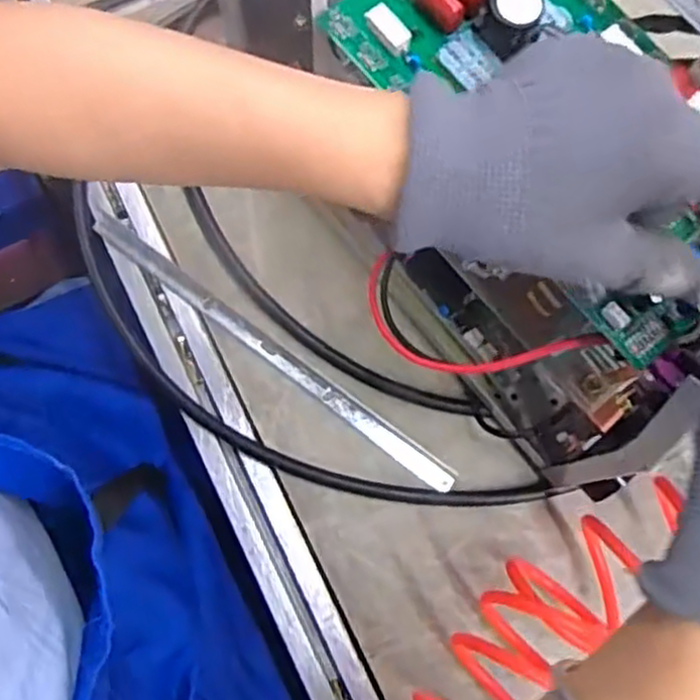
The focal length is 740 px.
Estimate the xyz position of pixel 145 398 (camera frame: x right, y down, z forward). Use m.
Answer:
(-0.177, 0.042, 0.638)

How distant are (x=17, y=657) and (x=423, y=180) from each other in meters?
0.230

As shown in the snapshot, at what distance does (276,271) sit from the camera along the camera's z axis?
1.776 feet

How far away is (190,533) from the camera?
2.002 feet

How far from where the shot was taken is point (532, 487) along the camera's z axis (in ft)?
1.666

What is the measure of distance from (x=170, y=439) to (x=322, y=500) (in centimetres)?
20.0

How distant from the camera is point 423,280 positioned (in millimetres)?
498

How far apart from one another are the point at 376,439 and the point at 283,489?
0.073 m

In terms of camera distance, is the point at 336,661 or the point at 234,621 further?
the point at 234,621

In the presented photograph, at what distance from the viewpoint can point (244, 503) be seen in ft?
1.681

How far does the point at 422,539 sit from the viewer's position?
1.632 feet

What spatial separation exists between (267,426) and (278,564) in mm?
94

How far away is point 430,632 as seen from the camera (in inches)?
19.20

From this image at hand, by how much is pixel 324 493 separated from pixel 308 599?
0.230ft

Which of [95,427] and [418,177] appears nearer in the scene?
[418,177]

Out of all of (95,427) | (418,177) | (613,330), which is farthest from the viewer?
(95,427)

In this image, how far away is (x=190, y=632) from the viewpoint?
19.80 inches

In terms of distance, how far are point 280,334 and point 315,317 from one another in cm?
2.8

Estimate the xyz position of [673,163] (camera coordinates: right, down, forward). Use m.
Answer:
(0.103, -0.059, 0.235)

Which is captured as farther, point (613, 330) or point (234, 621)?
point (234, 621)

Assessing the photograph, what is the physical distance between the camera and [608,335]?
0.337 metres

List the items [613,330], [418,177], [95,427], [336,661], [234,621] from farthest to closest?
[95,427] > [234,621] > [336,661] > [613,330] > [418,177]

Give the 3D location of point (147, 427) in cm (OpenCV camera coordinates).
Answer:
(-17.4, 6.6, 63.3)
